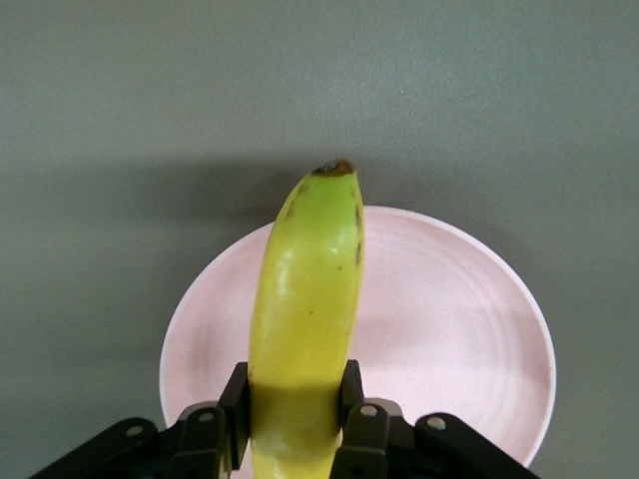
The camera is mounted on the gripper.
depth at the pink plate located at (450, 318):
20.0 centimetres
the banana located at (304, 278) distance from lens:
12.0 centimetres
sensor-to-spot at pixel (468, 16) distance:
17.1 centimetres
the spot at pixel (490, 303) z-depth:
19.1 centimetres
depth reading for the spot at pixel (135, 96):
18.3 centimetres
